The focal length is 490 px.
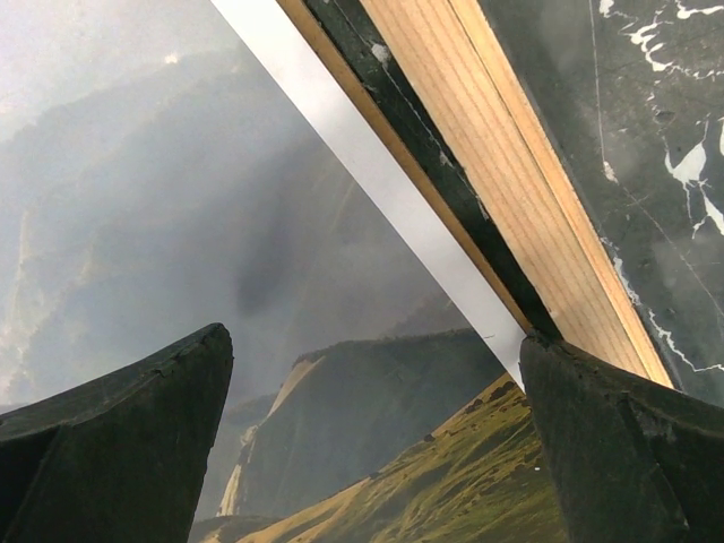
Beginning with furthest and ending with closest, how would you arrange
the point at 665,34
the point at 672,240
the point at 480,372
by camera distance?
the point at 480,372
the point at 672,240
the point at 665,34

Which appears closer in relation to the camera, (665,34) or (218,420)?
(665,34)

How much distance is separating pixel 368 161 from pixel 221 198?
0.140 feet

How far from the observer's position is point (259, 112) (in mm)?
124

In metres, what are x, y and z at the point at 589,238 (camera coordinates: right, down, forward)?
(0.063, -0.009, 0.131)

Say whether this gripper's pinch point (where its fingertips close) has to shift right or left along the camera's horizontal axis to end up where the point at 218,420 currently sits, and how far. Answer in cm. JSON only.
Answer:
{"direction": "left", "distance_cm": 4.5}

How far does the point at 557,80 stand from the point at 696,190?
0.048m

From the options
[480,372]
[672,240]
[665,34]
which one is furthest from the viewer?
[480,372]

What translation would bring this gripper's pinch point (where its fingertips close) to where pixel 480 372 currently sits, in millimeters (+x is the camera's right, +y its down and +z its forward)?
(34, 13, 5)

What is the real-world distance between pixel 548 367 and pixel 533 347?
0.039 ft

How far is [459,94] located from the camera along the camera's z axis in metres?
0.117

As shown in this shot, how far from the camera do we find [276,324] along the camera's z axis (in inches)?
6.16

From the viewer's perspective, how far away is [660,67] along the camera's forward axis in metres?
0.110

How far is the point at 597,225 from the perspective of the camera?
0.130 metres

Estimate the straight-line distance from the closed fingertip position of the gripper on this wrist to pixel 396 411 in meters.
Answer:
0.036

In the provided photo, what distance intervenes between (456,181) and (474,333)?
0.154 ft

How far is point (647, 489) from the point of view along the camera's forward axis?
0.253ft

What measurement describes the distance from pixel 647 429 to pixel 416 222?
0.244 feet

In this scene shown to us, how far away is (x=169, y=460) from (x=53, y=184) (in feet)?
0.287

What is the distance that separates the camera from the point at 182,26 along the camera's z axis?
0.117m

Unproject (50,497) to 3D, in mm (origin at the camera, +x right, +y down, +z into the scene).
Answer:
(-44, 32, 70)

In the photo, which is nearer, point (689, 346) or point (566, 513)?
point (566, 513)

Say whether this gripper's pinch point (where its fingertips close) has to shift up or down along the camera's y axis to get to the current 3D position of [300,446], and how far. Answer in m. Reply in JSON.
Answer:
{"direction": "down", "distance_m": 0.047}

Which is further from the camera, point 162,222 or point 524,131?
point 162,222

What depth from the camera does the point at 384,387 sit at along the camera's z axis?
6.43 inches

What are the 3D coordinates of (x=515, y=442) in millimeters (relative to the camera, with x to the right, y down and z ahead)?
(54, 60, 168)

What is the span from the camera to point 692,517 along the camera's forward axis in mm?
66
